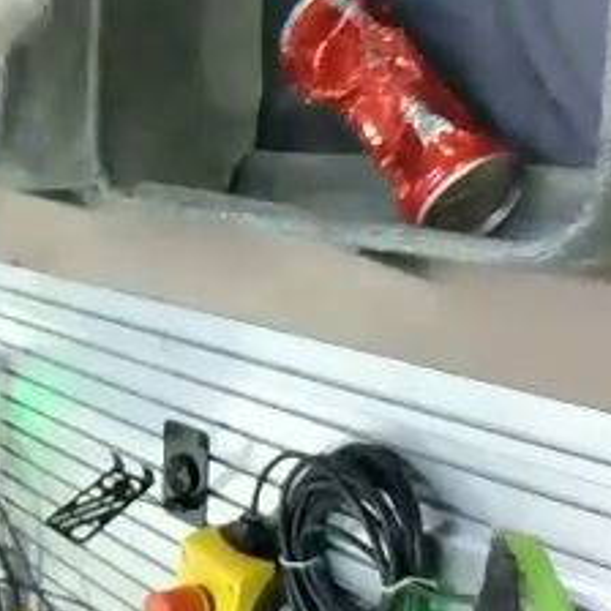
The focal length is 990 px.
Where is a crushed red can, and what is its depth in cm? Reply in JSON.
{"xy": [454, 178], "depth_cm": 36.1}
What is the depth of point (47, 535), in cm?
101.0
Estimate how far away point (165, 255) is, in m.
0.601
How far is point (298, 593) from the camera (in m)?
0.689
